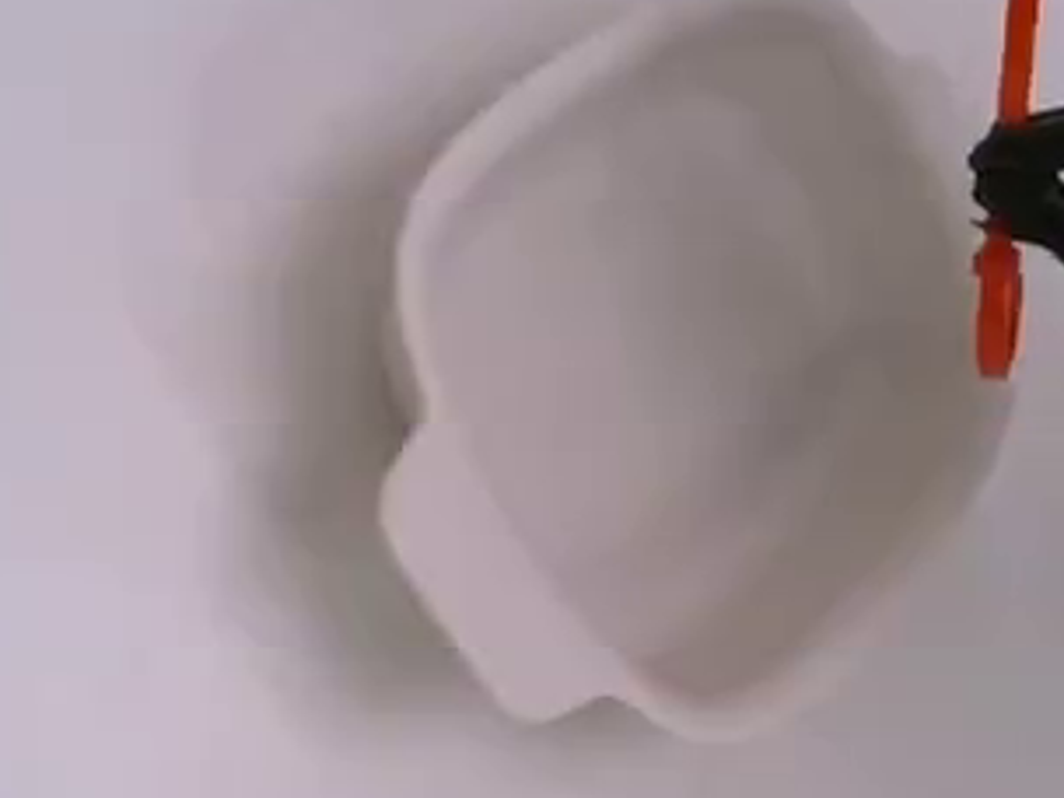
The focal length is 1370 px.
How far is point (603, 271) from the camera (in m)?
0.341
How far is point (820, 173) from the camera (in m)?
0.387
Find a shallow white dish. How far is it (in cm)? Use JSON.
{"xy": [701, 397], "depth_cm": 35.6}
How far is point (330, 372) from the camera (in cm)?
28.7
